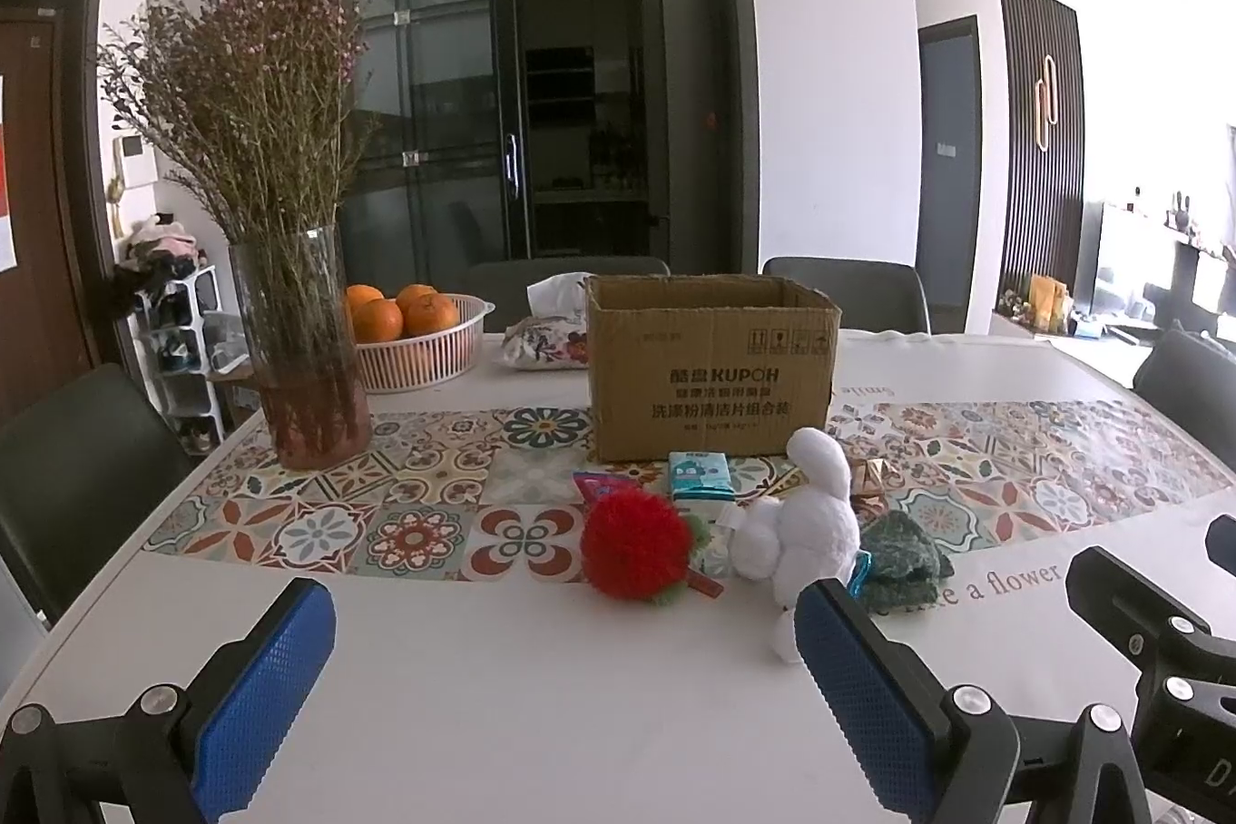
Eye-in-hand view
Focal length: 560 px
<question>Any idea how wide the red plush is? Reply in plain English.</question>
<answer>0.075 m, roughly.</answer>
<question>Is the patterned tile-print runner at pixel column 467, row 497 nearer the camera than the red plush, or is it the reverse? Reply in plain English.</question>
<answer>The nearer one is the red plush.</answer>
<question>Depth of the cardboard box at pixel column 699, row 362 from the viewer? Reply in plain English.</question>
<answer>Looks like 0.484 m.</answer>
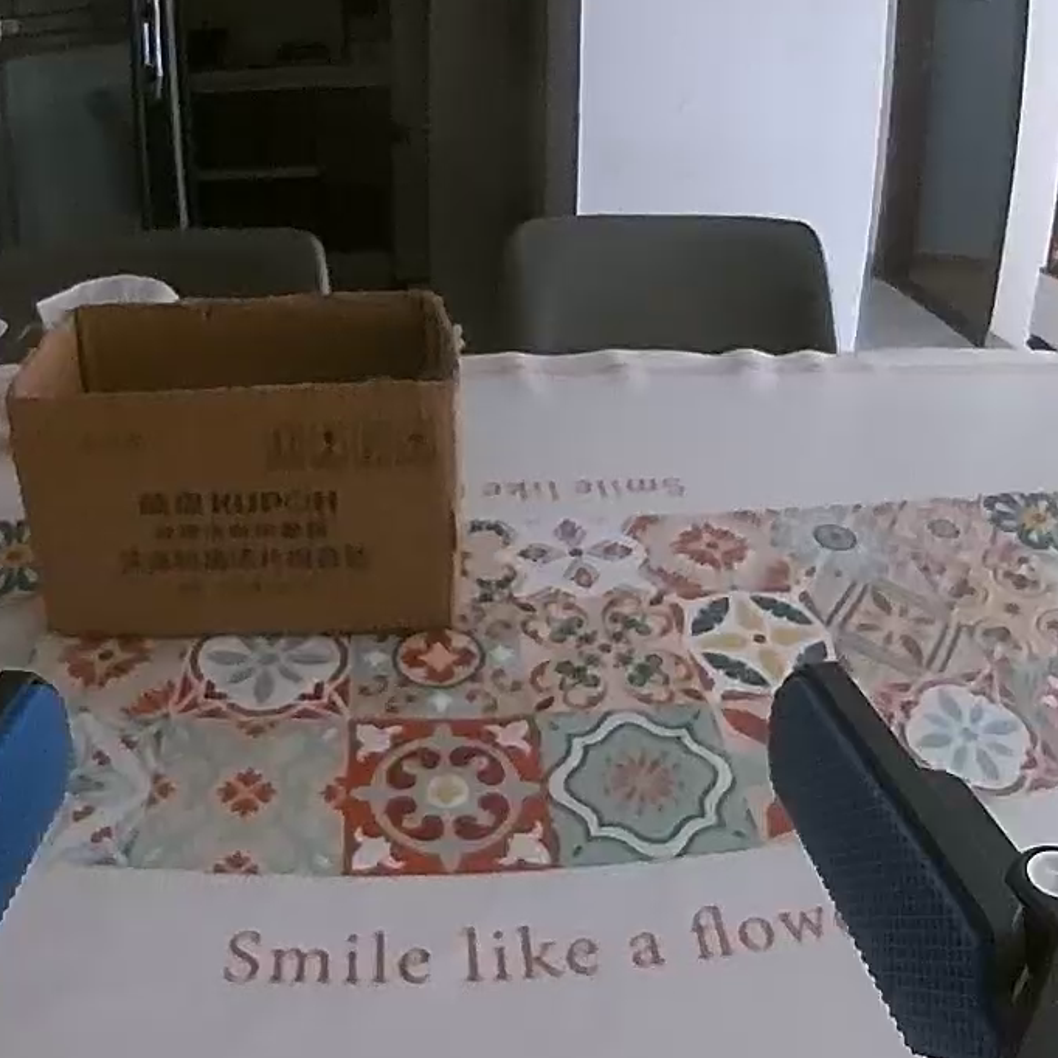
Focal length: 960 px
<question>Any idea how wide the box at pixel column 224, row 467 is? Reply in plain English.</question>
<answer>0.227 m, roughly.</answer>
<question>Depth of the box at pixel column 224, row 467 from the viewer? Reply in plain English.</question>
<answer>Looks like 0.470 m.</answer>
